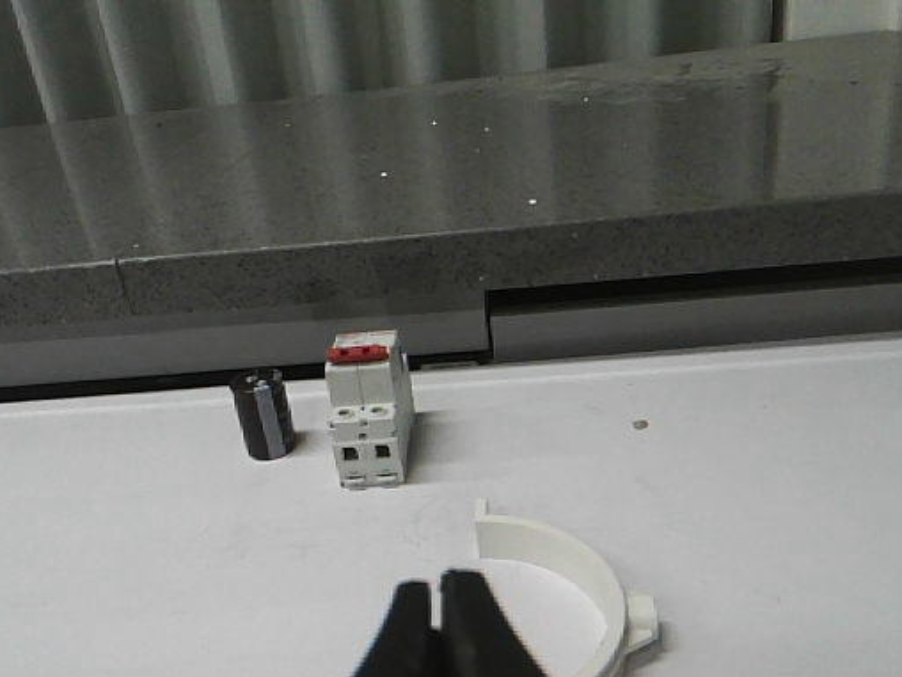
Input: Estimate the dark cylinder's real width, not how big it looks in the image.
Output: about 0.028 m
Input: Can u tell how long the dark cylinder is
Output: about 0.052 m
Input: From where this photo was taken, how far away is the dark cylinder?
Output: about 0.487 m
